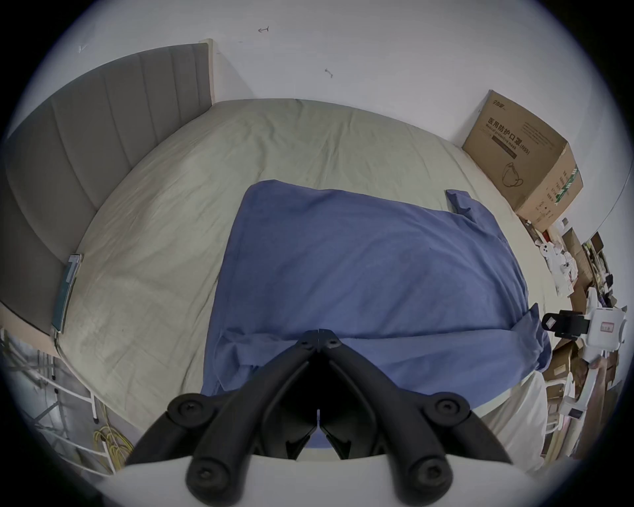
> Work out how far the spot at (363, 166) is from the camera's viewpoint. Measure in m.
0.393 m
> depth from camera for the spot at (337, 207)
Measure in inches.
9.7 in
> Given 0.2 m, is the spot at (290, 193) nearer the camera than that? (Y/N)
N
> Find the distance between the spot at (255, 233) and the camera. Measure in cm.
21.1 cm
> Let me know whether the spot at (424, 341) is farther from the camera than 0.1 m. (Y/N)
Y
